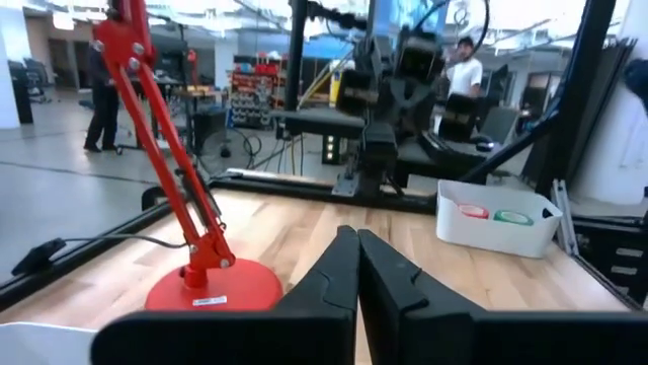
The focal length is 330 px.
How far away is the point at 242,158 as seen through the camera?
11.185 feet

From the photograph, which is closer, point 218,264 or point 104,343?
point 104,343

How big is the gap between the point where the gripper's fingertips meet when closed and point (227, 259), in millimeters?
262

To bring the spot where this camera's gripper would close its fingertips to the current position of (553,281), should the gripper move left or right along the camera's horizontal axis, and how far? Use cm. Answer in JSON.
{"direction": "right", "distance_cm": 28.3}

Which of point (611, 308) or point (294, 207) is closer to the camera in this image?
point (611, 308)

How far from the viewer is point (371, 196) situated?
0.634 m

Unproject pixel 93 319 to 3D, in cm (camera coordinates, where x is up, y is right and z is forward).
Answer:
(-13.1, -22.8, 31.7)

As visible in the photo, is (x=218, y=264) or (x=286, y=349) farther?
(x=218, y=264)

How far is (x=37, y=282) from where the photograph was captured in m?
0.358

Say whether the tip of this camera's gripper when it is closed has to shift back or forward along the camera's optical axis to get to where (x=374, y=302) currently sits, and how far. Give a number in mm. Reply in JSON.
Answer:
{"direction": "back", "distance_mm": 31}

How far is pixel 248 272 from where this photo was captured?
1.184 feet

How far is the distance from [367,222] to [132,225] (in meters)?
0.360

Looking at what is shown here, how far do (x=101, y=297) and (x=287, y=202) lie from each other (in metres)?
0.317

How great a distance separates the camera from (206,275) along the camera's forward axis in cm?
34.4

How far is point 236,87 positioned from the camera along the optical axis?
352.2cm

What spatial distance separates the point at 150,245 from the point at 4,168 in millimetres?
3478

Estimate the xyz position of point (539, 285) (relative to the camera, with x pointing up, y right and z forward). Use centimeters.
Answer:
(-12.6, 26.9, 41.1)

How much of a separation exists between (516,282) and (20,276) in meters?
0.586

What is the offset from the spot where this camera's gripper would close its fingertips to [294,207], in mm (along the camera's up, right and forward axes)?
(-19, -68, 474)

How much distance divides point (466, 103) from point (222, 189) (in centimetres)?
46.5

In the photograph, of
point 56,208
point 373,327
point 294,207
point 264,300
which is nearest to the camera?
point 373,327

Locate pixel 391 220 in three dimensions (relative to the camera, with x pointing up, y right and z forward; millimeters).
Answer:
(-59, 110, 559)

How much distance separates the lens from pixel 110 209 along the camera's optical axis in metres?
2.242

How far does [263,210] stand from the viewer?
568 mm

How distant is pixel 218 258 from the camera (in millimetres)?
336

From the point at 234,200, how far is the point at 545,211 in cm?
52.7

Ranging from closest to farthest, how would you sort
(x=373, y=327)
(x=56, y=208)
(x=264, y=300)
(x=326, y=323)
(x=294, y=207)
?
(x=326, y=323) < (x=373, y=327) < (x=264, y=300) < (x=294, y=207) < (x=56, y=208)
